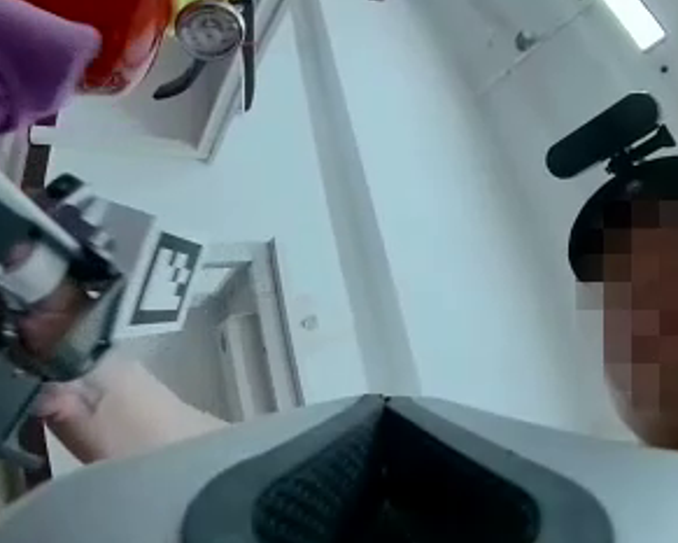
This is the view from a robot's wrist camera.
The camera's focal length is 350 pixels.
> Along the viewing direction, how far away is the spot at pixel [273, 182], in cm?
Roughly 152.8 cm.
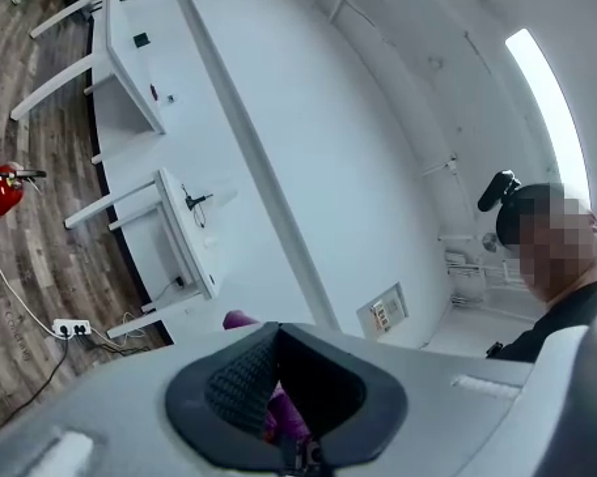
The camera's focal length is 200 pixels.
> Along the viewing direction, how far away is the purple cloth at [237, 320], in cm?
Roughly 17.0 cm.
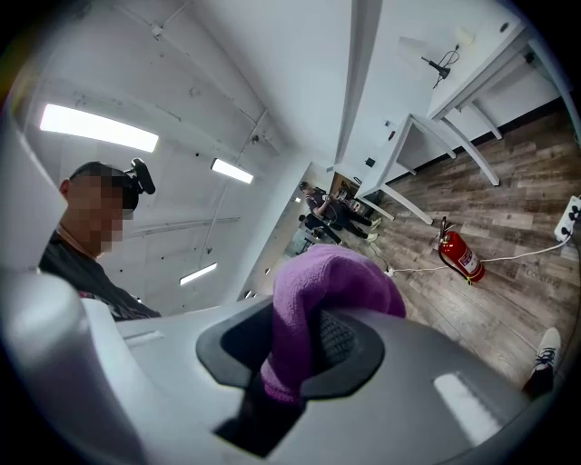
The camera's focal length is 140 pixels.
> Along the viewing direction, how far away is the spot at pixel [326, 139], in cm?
Roughly 228.3 cm.
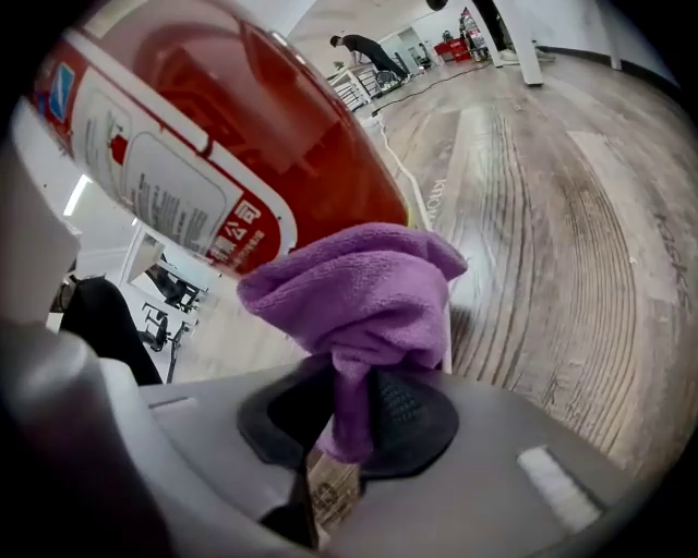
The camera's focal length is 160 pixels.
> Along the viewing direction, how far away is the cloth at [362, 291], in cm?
Roughly 8.0 cm.
